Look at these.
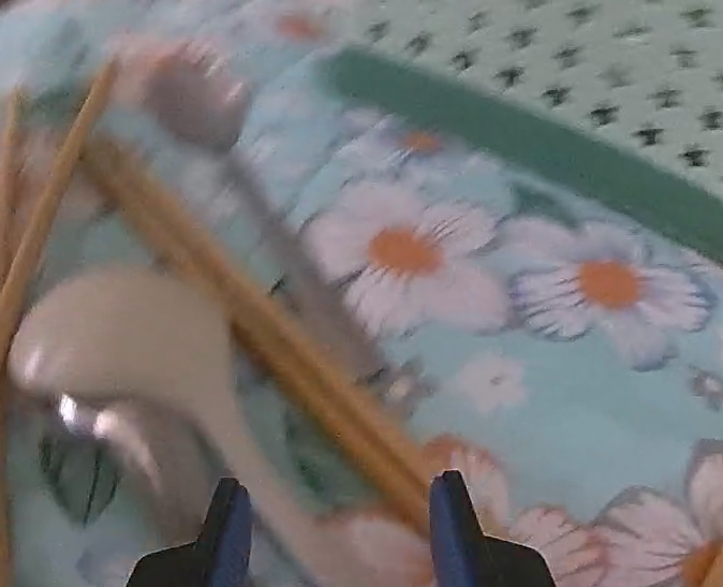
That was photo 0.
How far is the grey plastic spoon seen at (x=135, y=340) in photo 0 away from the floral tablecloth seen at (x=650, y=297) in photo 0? 0.156m
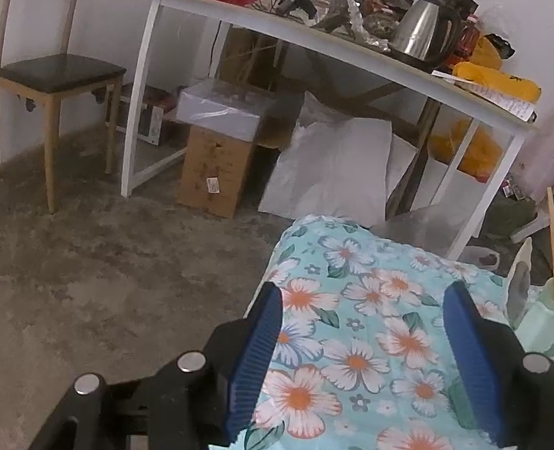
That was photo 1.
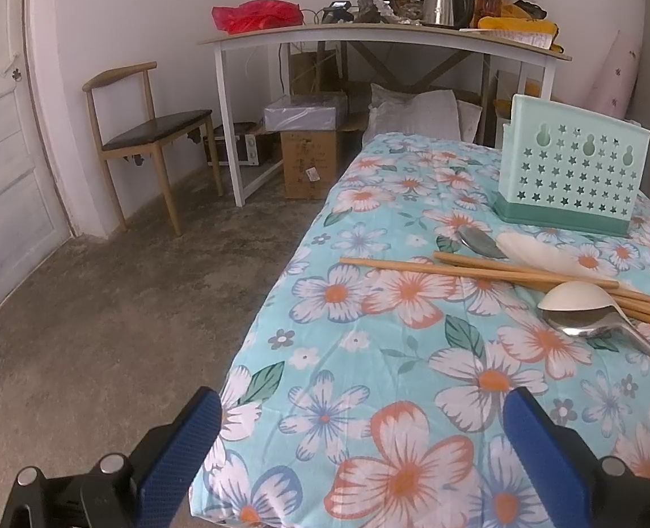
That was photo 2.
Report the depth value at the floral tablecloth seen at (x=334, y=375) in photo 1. 0.286m
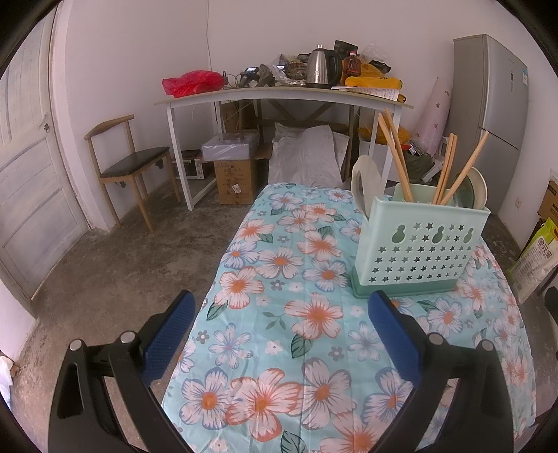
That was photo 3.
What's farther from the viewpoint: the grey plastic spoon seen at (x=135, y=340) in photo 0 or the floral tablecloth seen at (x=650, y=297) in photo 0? The floral tablecloth
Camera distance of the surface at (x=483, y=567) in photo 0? 0.086m
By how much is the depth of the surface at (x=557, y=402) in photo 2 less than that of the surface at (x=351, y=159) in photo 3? 1.293m
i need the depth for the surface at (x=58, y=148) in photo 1 1.371m
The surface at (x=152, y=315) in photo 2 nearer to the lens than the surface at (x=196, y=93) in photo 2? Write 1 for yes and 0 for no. 1
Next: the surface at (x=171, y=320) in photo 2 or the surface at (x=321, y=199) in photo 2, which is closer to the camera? The surface at (x=171, y=320) in photo 2
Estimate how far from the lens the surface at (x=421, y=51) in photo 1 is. 0.879m
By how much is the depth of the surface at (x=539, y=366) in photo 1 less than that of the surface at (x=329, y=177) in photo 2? 1.332m
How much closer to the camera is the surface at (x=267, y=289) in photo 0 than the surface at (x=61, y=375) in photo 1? 0.471m
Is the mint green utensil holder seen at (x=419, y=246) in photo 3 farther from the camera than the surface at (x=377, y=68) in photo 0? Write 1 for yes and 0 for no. 0
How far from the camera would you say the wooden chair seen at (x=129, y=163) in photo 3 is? 0.985m
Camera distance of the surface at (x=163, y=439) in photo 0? 0.139m
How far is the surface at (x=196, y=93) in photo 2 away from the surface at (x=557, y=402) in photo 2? 2.027m
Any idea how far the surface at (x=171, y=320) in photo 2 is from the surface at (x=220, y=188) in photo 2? 0.795m
